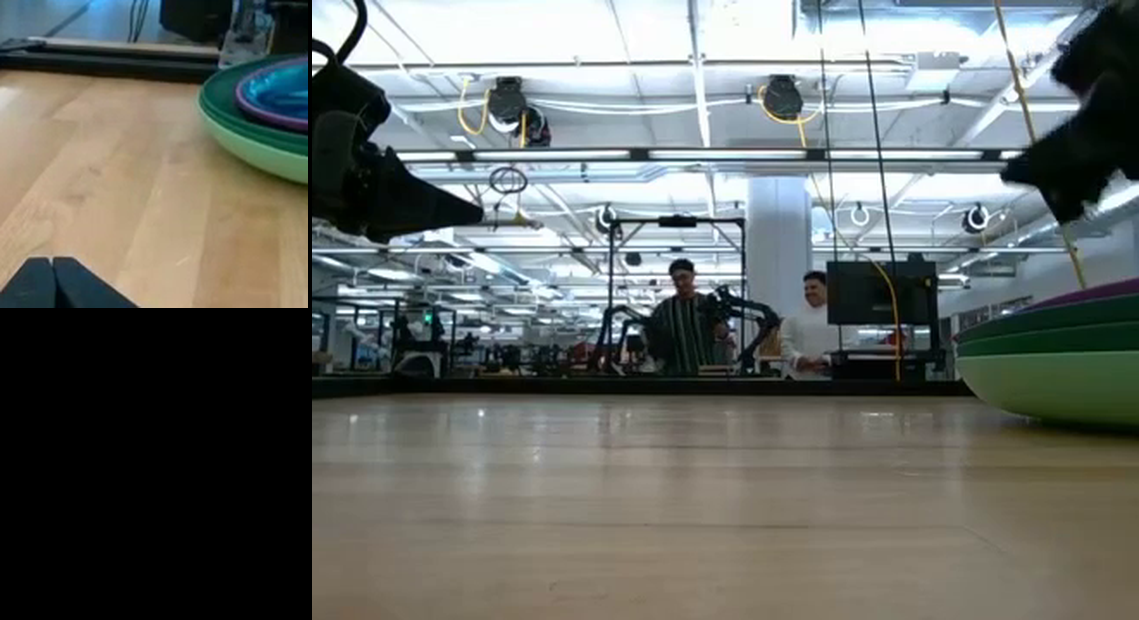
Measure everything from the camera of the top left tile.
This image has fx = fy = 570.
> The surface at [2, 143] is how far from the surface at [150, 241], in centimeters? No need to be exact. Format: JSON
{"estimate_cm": 20}
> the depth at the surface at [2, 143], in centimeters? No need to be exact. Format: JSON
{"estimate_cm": 53}
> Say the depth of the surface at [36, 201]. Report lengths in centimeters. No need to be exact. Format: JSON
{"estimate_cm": 44}
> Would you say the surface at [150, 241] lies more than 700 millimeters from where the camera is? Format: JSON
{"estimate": false}
